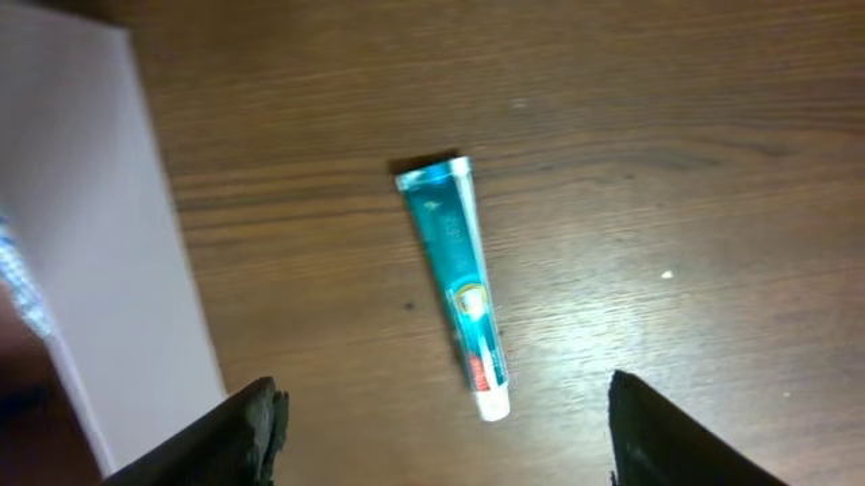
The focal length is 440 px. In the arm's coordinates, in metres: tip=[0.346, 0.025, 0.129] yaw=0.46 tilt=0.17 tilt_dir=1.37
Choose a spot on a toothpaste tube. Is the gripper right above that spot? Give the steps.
Toothpaste tube: pixel (437, 188)
Where the gripper would land: (402, 230)
Offset right in the picture: about 0.016 m
Offset up in the picture: about 0.023 m
Picture right, in the arm's axes = (cos(yaw), sin(yaw)) = (cos(0.46), sin(0.46)) = (0.896, 0.444)
Picture up, in the arm's axes = (-sin(yaw), cos(yaw)) = (-0.444, 0.896)
Move = offset right * picture right + offset up * picture up = 0.016 * (0.896, 0.444) + 0.023 * (-0.444, 0.896) = (0.004, 0.028) m
New position = tip + move = (0.346, 0.025) + (0.004, 0.028) = (0.350, 0.053) m
Length of the move = sqrt(0.004^2 + 0.028^2) = 0.028 m
Lined up (within 0.02 m)? 0.028 >= 0.02, so no
